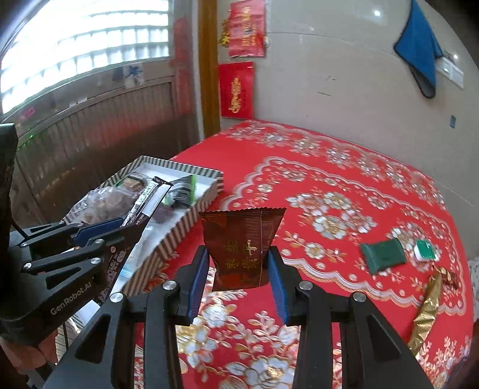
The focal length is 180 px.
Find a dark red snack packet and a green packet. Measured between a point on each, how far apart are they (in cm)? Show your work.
Dark red snack packet: pixel (238, 238), depth ≈ 11.0 cm
Green packet: pixel (180, 195), depth ≈ 28.3 cm
Difference across the image ≈ 9.7 cm
Depth difference = 28.3 - 11.0 = 17.3 cm
Straight-line distance = √(difference across the image² + depth difference²) = √(9.7² + 17.3²) = 19.8 cm
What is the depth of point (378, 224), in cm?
26.4
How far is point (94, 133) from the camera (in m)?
0.390
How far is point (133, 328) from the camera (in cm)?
5.9
